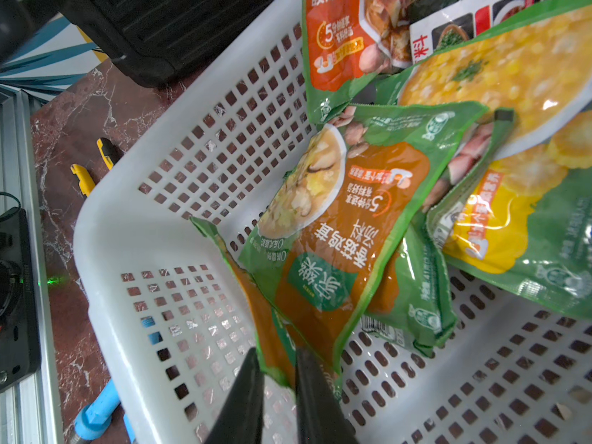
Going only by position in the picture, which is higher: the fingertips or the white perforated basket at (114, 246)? the white perforated basket at (114, 246)
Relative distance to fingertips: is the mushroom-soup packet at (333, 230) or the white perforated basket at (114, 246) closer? the mushroom-soup packet
